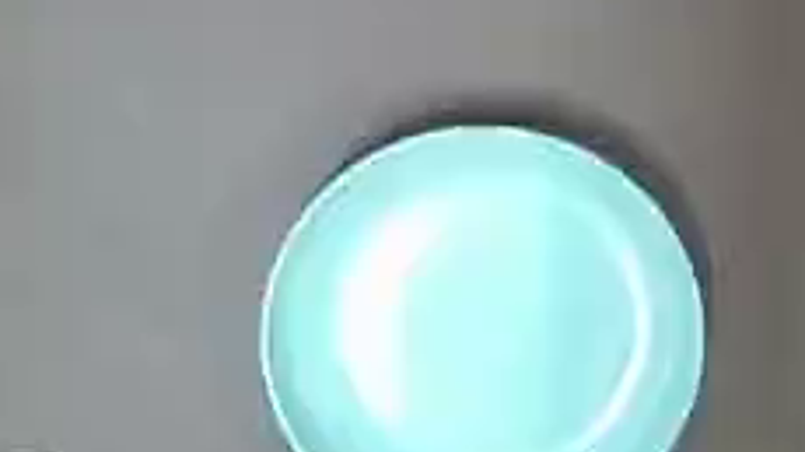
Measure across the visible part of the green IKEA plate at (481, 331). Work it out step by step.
Real size ~ 19.9 cm
Edge pixels: (264, 338), (701, 338)
Apparent size = 701 - 264 = 437 px
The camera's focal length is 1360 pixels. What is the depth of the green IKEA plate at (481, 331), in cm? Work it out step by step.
Distance = focal length * real size / apparent size = 1360 * 19.9 / 437 = 61.9 cm
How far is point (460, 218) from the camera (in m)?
0.627
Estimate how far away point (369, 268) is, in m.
0.629
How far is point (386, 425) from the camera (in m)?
0.638
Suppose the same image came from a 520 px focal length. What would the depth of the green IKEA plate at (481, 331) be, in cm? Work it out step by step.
Distance = focal length * real size / apparent size = 520 * 19.9 / 437 = 23.7 cm
